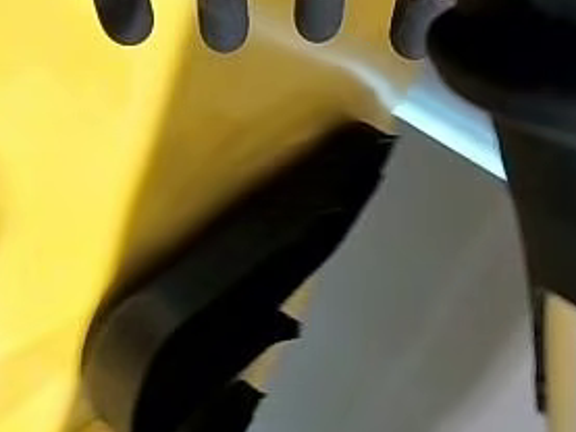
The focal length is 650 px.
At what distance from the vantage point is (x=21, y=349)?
271 mm

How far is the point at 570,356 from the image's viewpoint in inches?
2.89

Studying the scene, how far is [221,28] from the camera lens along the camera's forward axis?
0.16m

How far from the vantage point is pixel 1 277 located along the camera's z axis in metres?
0.23

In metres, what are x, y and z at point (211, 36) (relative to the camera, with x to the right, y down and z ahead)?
(-0.020, -0.048, 0.168)

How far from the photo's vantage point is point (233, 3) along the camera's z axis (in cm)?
15.7

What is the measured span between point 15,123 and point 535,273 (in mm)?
163

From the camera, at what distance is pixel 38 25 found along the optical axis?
173mm

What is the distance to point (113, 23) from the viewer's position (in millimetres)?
148

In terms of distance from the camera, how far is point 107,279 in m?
0.29

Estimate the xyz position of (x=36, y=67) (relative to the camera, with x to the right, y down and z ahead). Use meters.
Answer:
(-0.073, -0.043, 0.182)

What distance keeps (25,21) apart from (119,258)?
0.14 metres

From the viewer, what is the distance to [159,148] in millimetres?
259

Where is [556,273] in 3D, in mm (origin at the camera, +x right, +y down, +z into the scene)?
(27, 6, 69)
